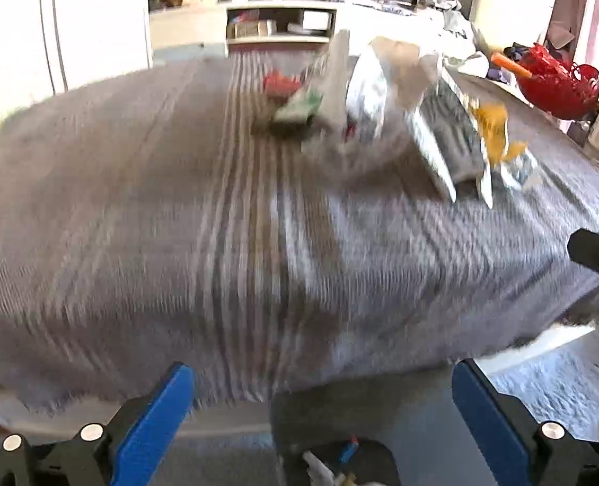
**Which is nearer to us in this shot, the dark grey bin at pixel (448, 470) or the point at (556, 406)? Use a full sentence.**
Of the dark grey bin at pixel (448, 470) and the point at (556, 406), the one in front from the camera's view is the dark grey bin at pixel (448, 470).

**From the dark grey bin at pixel (448, 470), how far is the point at (399, 462)? Use a full sentence.**
The distance of the dark grey bin at pixel (448, 470) from the point at (399, 462) is about 0.083 metres.

**What is the depth value of the point at (482, 295)? Use a full sentence.**
The distance between the lens and the point at (482, 295) is 0.191 metres.

**Say how far the point at (556, 406) is from the point at (482, 295). Use a full sentence.**
The distance separating the point at (556, 406) and the point at (482, 295) is roughly 0.540 metres.

**Estimate the distance between the camera and the point at (424, 34). Tell me briefly.**
The point at (424, 34) sits 1.355 metres from the camera.

**depth check: the point at (312, 178) vs the point at (399, 462), which is farther
Use a full sentence.**
Of the point at (312, 178) and the point at (399, 462), the camera is farther from the point at (399, 462).

**Is the point at (523, 258) at less than 0.08 metres from the camera?**
no

